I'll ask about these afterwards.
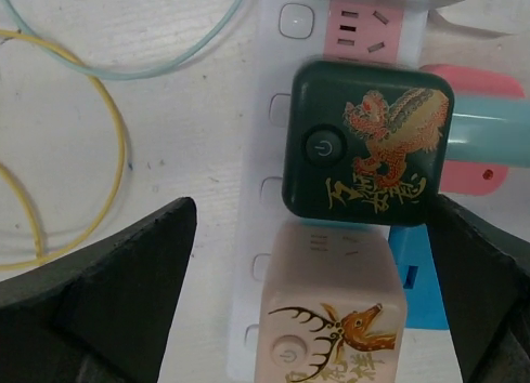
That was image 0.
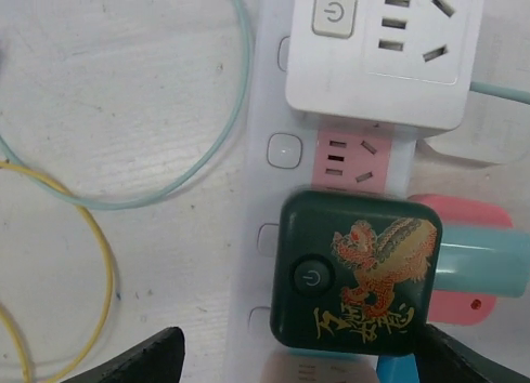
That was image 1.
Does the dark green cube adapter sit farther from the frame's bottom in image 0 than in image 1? yes
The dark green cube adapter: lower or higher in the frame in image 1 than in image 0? lower
